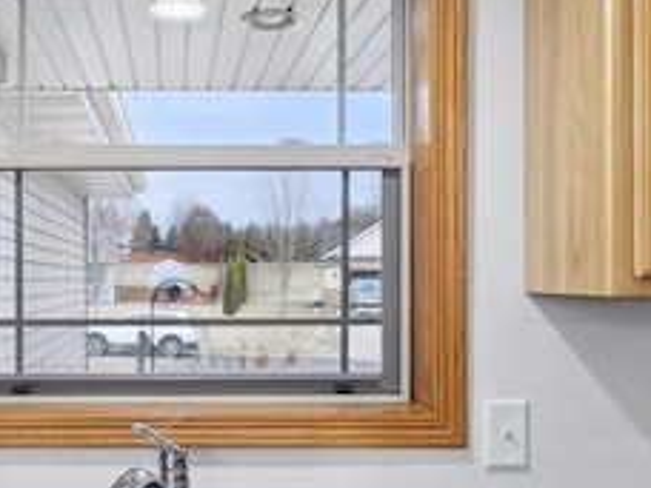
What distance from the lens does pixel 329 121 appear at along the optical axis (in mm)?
1973

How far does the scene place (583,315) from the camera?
6.04 feet

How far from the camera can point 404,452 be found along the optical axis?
70.5 inches

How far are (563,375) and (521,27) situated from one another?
0.61 m

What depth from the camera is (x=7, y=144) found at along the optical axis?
185 centimetres

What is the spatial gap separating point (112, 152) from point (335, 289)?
0.51 metres

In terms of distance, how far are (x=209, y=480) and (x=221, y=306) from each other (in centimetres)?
36

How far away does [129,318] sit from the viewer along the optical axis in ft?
6.30

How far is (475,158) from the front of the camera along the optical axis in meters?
1.83

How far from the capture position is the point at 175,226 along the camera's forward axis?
193cm

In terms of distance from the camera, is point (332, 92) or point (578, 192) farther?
point (332, 92)

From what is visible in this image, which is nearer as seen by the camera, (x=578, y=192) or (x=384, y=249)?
(x=578, y=192)

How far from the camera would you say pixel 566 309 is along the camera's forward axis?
1835 millimetres

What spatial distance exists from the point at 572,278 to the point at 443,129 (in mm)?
358

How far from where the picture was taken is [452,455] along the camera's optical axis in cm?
181

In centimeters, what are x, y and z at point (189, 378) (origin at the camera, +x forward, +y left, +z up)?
(193, 27, -26)

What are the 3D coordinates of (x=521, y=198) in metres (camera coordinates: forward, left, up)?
(1.83, -0.33, 0.08)

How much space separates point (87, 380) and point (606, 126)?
1032 mm

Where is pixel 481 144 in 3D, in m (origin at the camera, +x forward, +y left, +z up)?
(1.83, -0.26, 0.17)

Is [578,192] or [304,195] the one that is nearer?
[578,192]

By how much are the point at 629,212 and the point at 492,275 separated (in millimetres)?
375
